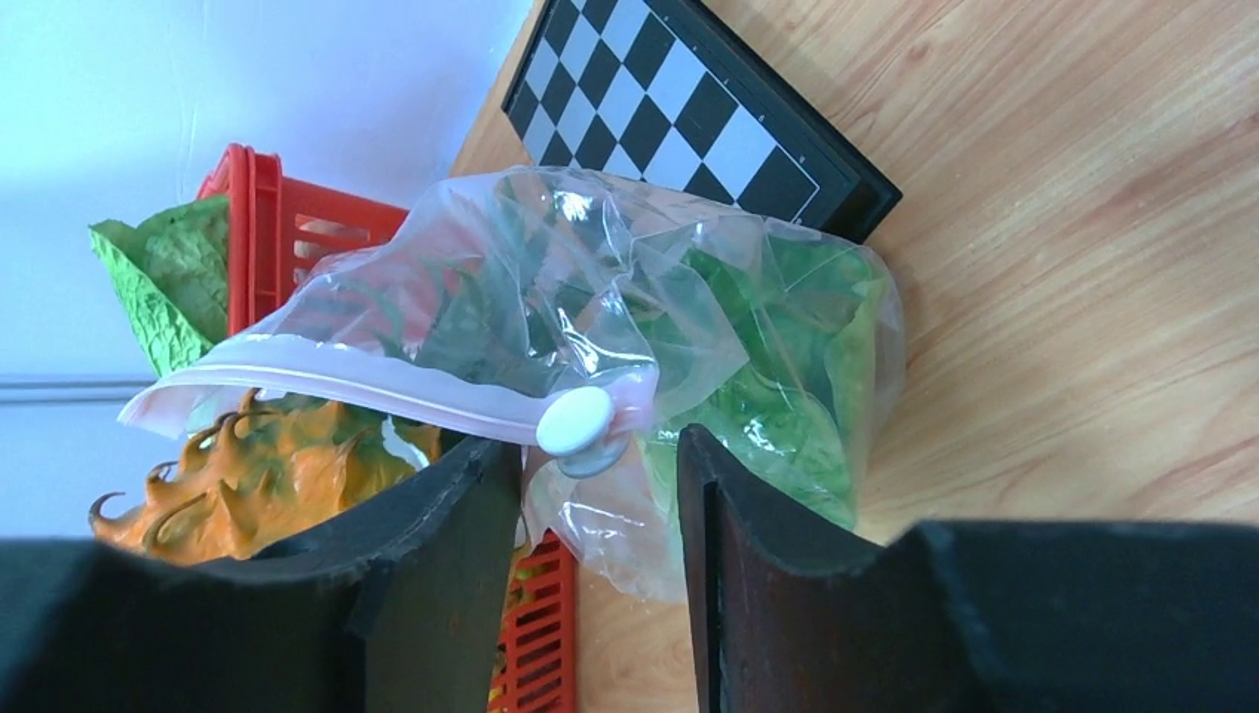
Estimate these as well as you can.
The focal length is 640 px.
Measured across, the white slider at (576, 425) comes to 1.5 cm.
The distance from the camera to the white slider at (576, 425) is 12.9 cm.
